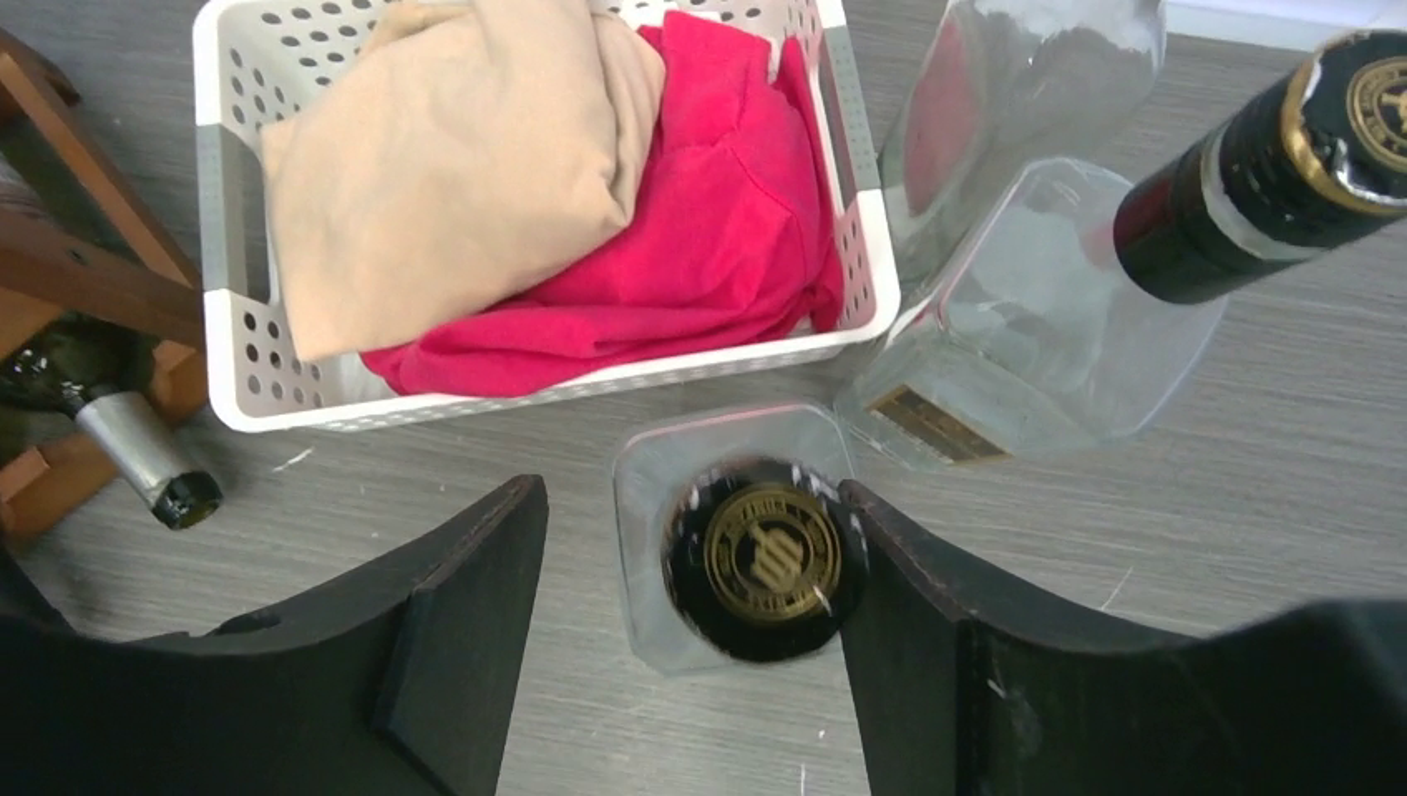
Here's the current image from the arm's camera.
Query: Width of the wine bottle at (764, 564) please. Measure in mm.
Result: about 30 millimeters
